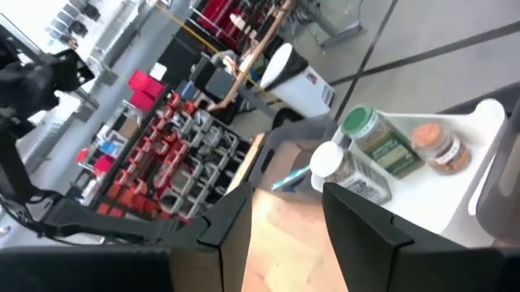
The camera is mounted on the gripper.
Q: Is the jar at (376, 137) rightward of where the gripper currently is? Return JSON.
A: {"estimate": true}
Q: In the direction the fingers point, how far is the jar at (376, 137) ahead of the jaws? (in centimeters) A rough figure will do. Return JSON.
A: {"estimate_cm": 19}
